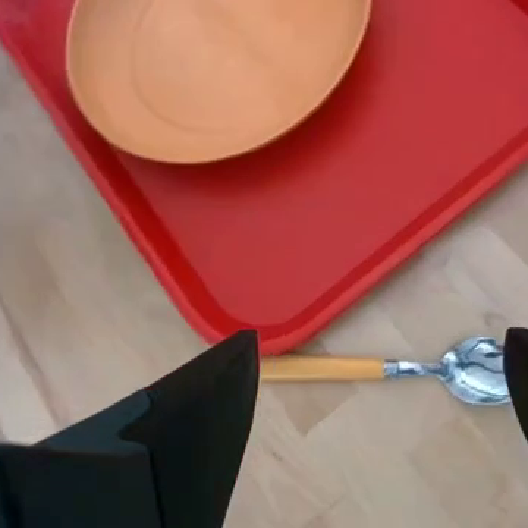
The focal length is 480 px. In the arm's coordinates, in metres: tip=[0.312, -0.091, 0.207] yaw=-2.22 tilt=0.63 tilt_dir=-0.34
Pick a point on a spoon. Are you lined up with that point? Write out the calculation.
Spoon: at (420, 365)
Spot straight below the gripper: (416, 369)
Error right in the picture ≈ 0.003 m
Error up in the picture ≈ 0.003 m
Picture right, in the arm's axes = (cos(yaw), sin(yaw)) = (cos(-2.22), sin(-2.22)) = (-0.605, -0.797)
Picture up, in the arm's axes = (-sin(yaw), cos(yaw)) = (0.797, -0.605)
Move = error right × picture right + error up × picture up = 0.003 × (-0.605, -0.797) + 0.003 × (0.797, -0.605) = (0.001, -0.004) m
Target = tip + move = (0.312, -0.091) + (0.001, -0.004) = (0.313, -0.095) m
Distance to move = √(0.001² + (-0.004)²) = 0.004 m
Lined up (within 0.02 m)? 0.004 < 0.02, so yes
